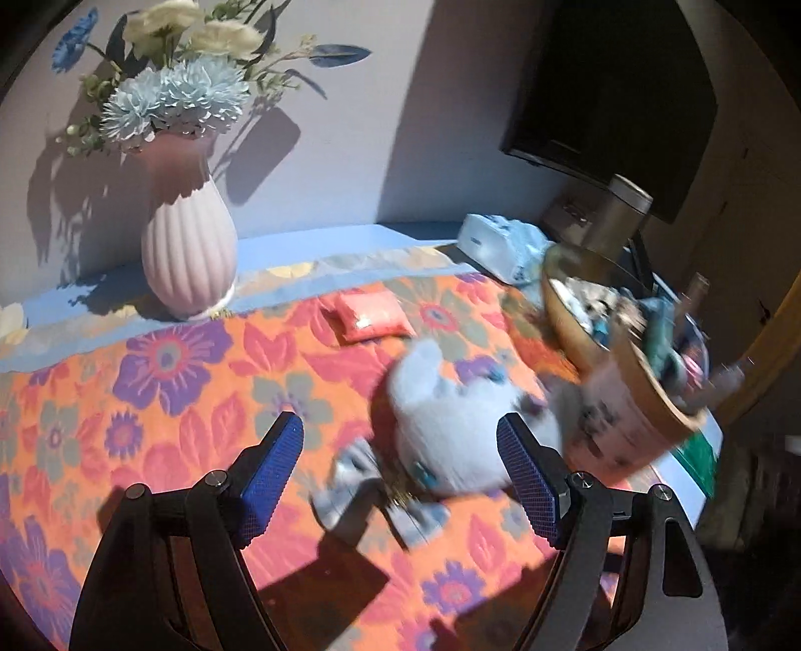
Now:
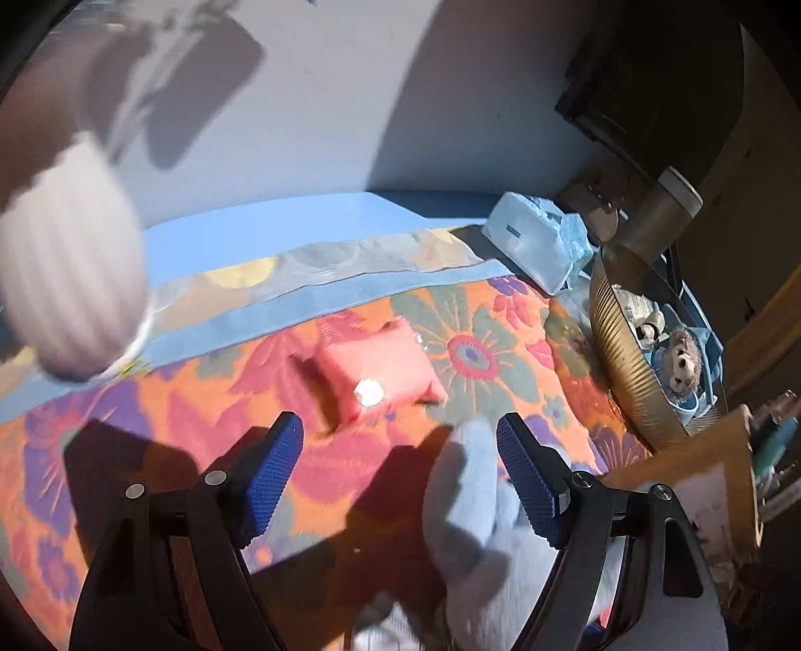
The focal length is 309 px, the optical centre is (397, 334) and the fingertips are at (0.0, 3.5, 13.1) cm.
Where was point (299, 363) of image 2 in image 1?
[325, 312]
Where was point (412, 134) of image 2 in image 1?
[404, 180]
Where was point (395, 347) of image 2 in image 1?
[380, 299]
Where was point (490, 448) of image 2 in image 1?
[435, 353]
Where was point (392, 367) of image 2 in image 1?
[377, 308]
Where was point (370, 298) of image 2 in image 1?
[370, 281]
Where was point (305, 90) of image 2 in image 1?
[328, 154]
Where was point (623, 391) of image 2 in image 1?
[568, 346]
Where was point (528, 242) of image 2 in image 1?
[488, 248]
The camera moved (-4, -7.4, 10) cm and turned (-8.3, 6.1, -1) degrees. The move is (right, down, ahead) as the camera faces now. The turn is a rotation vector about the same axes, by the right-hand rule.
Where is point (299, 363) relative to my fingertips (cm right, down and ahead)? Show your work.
Match in image 1: (325, 312)
Lens distortion: small
Without the rotation = (325, 312) rotated by (8.3, -6.1, 1) degrees = (288, 263)
Disparity in y = 263 - 363 = -100 px
Pixels from centre = 263 - 334 = -71 px
Depth = (focal length * move down - pixels from centre * move ahead) / disparity = (309 * (-7.4) - (-71) * 10) / (-100) = (-2286.6 - (-710)) / (-100) = -1576.6 / (-100) = 15.8 cm
Right of the camera: about -5.2 cm
Down from the camera: about 1.5 cm
Offset = (right, down, depth) - fingertips = (-5.2, 1.5, 15.8) - (0.0, 3.5, 13.1) = (-5.2, -2.0, 2.7) cm
If I closed now, would that point be between the fingertips? no
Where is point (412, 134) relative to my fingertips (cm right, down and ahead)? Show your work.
Match in image 1: (404, 180)
Lens distortion: noticeable, but triangulation still works here
Without the rotation = (404, 180) rotated by (8.3, -6.1, 1) degrees = (373, 119)
Disparity in x = 373 - 412 = -39 px
Pixels from centre = 373 - 397 = -24 px
Depth = (focal length * move right - pixels from centre * move ahead) / disparity = (309 * (-4) - (-24) * 10) / (-39) = (-1236 - (-240)) / (-39) = -996 / (-39) = 25.5 cm
Right of the camera: about 1.5 cm
Down from the camera: about -19.4 cm
Offset = (right, down, depth) - fingertips = (1.5, -19.4, 25.5) - (0.0, 3.5, 13.1) = (1.5, -22.9, 12.4) cm
If I closed now, would that point be between the fingertips? no
